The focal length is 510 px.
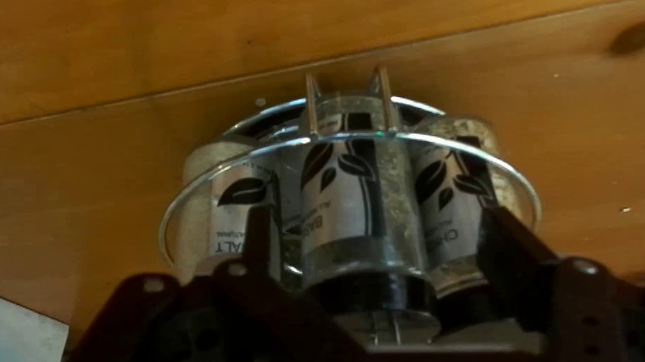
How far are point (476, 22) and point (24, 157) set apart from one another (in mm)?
217

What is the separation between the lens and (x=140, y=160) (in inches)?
9.92

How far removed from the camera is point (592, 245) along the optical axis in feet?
1.178

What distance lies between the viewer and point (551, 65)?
21.9 cm

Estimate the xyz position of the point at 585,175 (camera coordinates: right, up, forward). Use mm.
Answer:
(142, 3, 289)

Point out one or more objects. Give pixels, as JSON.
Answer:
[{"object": "wire ring", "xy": [351, 136]}]

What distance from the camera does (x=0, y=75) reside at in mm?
199

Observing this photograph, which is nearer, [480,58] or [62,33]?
[62,33]

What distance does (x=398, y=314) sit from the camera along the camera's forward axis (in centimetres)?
14.9

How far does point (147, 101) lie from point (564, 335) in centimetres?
18.2

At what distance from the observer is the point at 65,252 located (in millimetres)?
329

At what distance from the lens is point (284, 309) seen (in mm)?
99

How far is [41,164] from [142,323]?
0.616 feet

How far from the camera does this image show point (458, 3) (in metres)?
0.189

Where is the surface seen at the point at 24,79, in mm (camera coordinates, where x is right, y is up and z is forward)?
(-123, 42, 202)

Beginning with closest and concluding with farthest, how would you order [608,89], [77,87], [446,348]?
[446,348] < [77,87] < [608,89]

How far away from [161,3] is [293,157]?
7.3 cm

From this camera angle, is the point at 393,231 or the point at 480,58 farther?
the point at 480,58
